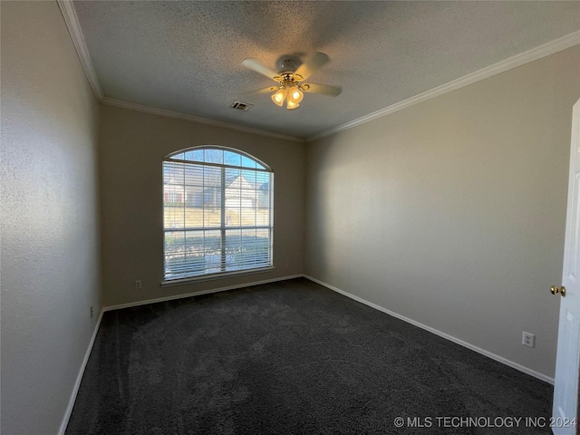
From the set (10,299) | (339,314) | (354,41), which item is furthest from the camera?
(339,314)

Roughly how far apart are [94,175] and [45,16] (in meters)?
1.86

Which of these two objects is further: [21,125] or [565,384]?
[565,384]

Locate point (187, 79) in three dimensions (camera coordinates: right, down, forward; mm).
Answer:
(-1084, -1457, 2617)

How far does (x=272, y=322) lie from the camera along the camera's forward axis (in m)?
3.09

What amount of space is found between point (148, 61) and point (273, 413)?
122 inches

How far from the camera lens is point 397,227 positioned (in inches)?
129

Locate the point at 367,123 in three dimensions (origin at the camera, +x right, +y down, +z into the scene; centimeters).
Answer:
(114, -138, 366)

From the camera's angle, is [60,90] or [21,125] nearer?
[21,125]

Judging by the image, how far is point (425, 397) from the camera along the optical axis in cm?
188

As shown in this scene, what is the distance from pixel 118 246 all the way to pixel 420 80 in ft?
13.7

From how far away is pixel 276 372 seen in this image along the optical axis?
7.06 feet

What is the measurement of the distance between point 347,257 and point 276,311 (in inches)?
56.6

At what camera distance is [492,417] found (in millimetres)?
1709

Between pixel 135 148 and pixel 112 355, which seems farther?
pixel 135 148

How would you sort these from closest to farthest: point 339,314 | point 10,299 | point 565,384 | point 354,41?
point 10,299 → point 565,384 → point 354,41 → point 339,314

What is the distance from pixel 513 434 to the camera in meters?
1.59

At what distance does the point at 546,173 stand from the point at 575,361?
4.75 ft

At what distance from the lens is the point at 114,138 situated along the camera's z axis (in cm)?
329

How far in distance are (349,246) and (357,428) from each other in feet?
8.61

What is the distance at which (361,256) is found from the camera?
381 cm

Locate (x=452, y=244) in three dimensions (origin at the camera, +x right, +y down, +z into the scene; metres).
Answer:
(1.77, 0.29, 2.70)

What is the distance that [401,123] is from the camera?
3.19 meters
